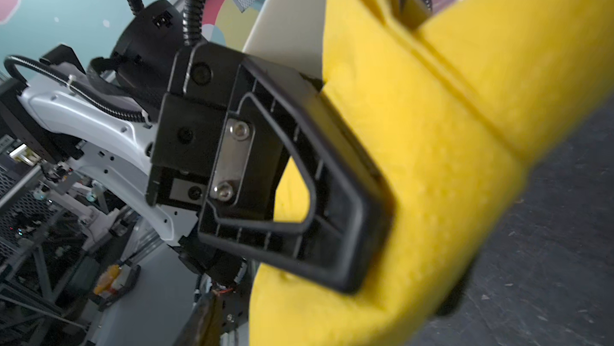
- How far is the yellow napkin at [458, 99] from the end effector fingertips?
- 8.3 centimeters
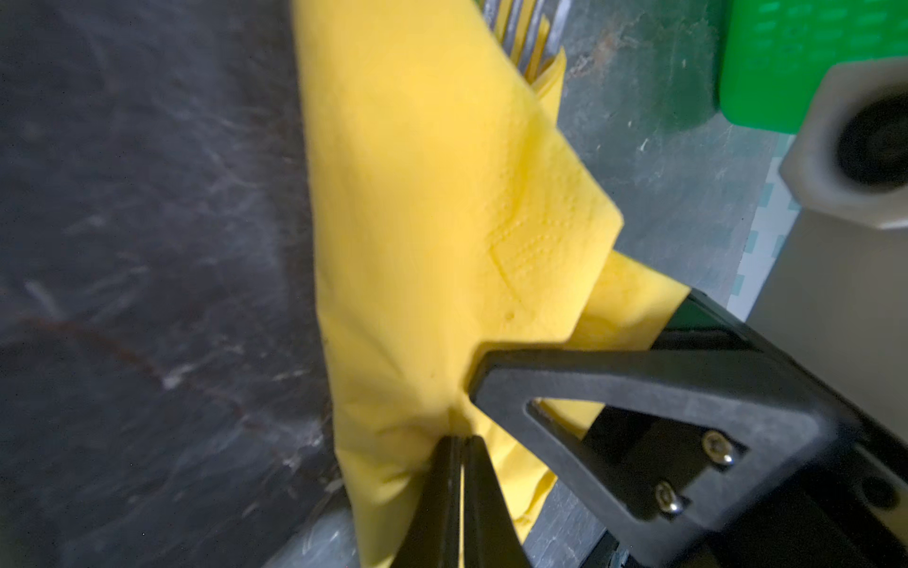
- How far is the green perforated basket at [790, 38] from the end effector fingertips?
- 23.4 centimeters
